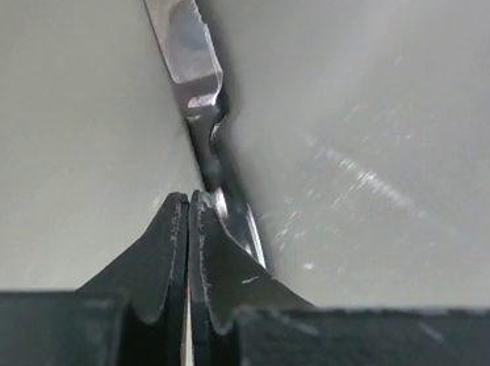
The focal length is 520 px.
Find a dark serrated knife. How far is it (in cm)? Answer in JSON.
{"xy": [180, 28], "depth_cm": 18.0}
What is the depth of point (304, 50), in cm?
18.0
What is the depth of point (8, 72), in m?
0.187
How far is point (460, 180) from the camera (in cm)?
18.8
